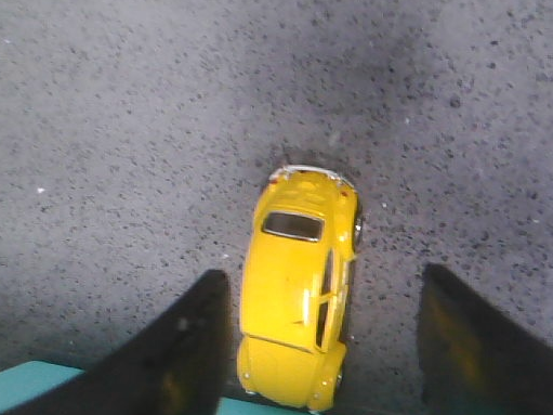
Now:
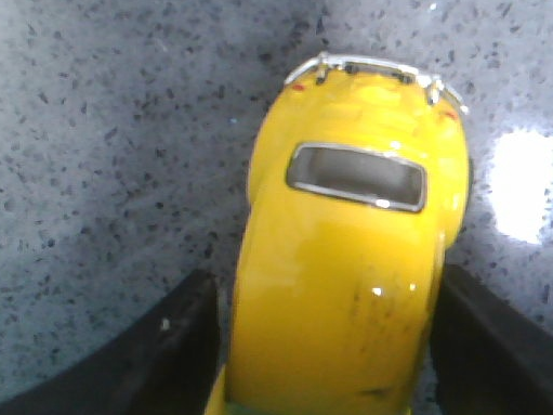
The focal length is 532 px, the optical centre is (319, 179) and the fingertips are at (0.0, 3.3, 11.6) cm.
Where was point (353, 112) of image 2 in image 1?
[294, 194]
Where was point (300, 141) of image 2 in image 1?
[269, 209]
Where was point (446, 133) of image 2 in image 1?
[341, 202]
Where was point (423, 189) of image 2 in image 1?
[322, 230]
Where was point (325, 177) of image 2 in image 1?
[278, 226]
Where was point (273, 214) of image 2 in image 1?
[256, 245]
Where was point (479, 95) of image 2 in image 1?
[363, 177]
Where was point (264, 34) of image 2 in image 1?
[258, 153]
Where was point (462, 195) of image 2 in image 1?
[350, 232]
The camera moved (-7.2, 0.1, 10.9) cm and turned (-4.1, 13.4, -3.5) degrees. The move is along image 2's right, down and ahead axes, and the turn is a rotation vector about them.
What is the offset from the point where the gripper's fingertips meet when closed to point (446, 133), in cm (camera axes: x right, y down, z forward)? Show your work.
Same point in image 1: (341, 202)
Lens distortion: small
With the camera's turn undone = (341, 202) rotated by (4.1, -13.4, 3.5) degrees = (215, 161)
Parallax in x = 215 − 446 = -231 px
Pixels from centre = 215 − 319 = -104 px
Depth = (focal length × move right − pixels from centre × move ahead) ÷ parallax = (532 × (-7.2) − (-104) × 10.9) ÷ (-231) = (-3830.4 − (-1133.6)) ÷ (-231) = -2696.8 ÷ (-231) = 11.7 cm
Right of the camera = (x − centre x) × depth ÷ focal length = (446 − 319) × 11.7 ÷ 532 = 2.8 cm
Down from the camera = (y − centre y) × depth ÷ focal length = (133 − 179) × 11.7 ÷ 532 = -1.0 cm
Offset = (right, down, depth) − fingertips = (2.8, -1.0, 11.7) − (0.0, 3.3, 11.6) = (2.8, -4.3, 0.1) cm
Between the fingers? no
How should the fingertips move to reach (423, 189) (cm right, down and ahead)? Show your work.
Same point in image 1: (322, 230)
Lens distortion: small
With the camera's turn undone = (322, 230) rotated by (4.1, -13.4, 3.5) degrees = (194, 189)
Parallax in x = 194 − 423 = -229 px
Pixels from centre = 194 − 319 = -125 px
Depth = (focal length × move right − pixels from centre × move ahead) ÷ parallax = (532 × (-7.2) − (-125) × 10.9) ÷ (-229) = (-3830.4 − (-1362.5)) ÷ (-229) = -2467.9 ÷ (-229) = 10.8 cm
Right of the camera = (x − centre x) × depth ÷ focal length = (423 − 319) × 10.8 ÷ 532 = 2.1 cm
Down from the camera = (y − centre y) × depth ÷ focal length = (189 − 179) × 10.8 ÷ 532 = 0.2 cm
Offset = (right, down, depth) − fingertips = (2.1, 0.2, 10.8) − (0.0, 3.3, 11.6) = (2.1, -3.1, -0.8) cm
Between the fingers? no
